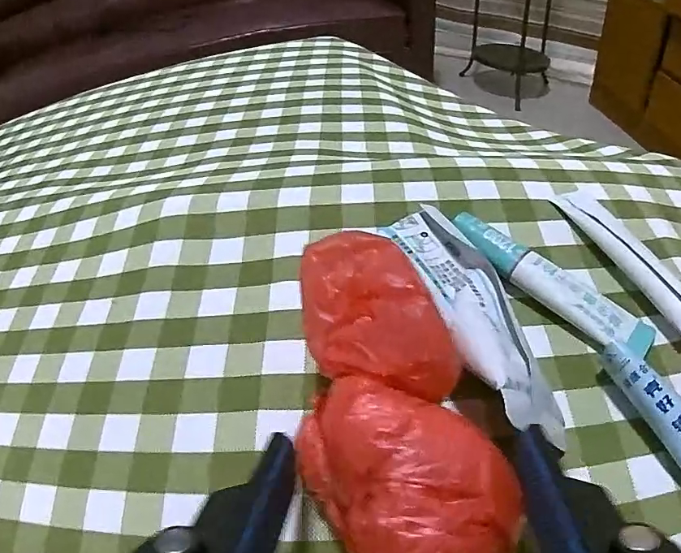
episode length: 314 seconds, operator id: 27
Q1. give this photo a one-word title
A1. tabletop

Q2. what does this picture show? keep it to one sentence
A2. a crinkly red plastic bundle sits between two dark gripper fingers on a green and white checked cloth, with some slim white and blue-green packets and tubes beside it.

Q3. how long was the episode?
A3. 314 seconds

Q4. How far off is the white tube @ (630,270) from whoever took this picture? Spell it out.
A4. eighteen centimetres

Q5. Find out if the white wrapper @ (480,318) is farther than 20 centimetres from the camera
Reply YES or NO.
A5. NO

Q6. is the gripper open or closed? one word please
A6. open

